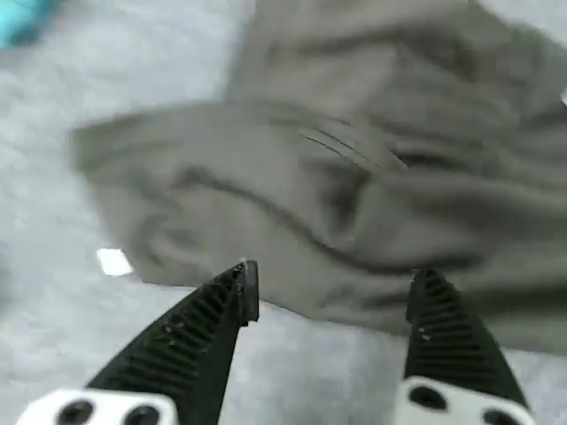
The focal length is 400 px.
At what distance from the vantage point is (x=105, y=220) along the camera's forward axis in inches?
8.44

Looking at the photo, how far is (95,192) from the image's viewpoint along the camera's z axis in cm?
21.2

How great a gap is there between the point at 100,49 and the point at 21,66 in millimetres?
40

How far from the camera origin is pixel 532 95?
0.739ft

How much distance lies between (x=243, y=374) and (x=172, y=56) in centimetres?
18.2

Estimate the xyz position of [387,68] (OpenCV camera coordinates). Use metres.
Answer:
(0.063, -0.076, 0.220)

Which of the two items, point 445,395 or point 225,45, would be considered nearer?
point 445,395

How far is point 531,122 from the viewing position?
227 mm

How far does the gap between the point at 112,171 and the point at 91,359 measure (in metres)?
0.10

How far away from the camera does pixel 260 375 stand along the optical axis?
23.3cm

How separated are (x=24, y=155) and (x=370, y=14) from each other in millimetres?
196

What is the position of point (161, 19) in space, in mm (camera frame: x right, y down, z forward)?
(-60, -102, 219)

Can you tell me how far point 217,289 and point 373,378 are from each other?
0.16 metres

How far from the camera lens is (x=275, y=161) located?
22.0 cm

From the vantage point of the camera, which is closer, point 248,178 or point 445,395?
point 445,395

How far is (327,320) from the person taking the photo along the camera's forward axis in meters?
0.23

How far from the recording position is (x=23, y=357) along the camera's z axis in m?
0.22

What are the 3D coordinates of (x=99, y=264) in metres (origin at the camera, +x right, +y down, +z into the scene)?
(-0.093, 0.030, 0.217)

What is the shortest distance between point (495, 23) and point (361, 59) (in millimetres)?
77

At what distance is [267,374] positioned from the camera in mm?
233
